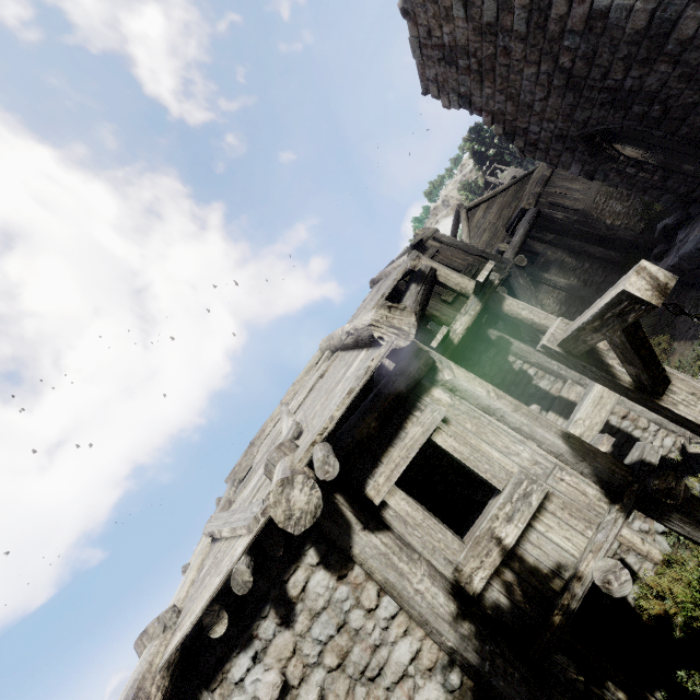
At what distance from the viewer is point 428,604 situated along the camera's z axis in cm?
352

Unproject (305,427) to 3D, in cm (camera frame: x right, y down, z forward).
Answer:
(-67, 117, 531)

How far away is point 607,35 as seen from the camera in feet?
25.5

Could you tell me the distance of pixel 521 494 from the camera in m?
3.79

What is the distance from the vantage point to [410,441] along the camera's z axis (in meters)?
4.25

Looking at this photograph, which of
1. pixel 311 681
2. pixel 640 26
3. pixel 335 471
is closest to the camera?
pixel 335 471

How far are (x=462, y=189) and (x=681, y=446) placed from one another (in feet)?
208

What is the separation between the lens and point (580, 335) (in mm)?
2607

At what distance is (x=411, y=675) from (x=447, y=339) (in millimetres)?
5154

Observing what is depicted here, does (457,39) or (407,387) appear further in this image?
(457,39)

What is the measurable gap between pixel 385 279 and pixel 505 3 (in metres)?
7.04

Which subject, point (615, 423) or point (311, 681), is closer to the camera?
point (311, 681)

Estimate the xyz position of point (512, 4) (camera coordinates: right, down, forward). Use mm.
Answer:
(3836, -8149, 8266)

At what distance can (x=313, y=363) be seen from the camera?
9.96 metres

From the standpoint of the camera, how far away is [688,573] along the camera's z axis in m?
6.11

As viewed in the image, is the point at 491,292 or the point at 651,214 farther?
the point at 651,214

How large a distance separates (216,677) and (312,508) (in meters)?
2.36

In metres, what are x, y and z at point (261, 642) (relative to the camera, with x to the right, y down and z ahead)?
(-0.99, 3.28, 3.92)

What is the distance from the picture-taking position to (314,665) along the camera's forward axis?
3732mm

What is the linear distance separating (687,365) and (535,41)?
9128 mm

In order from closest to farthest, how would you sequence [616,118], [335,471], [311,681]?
[335,471], [311,681], [616,118]

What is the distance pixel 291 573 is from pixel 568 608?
287cm

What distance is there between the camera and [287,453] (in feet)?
14.5
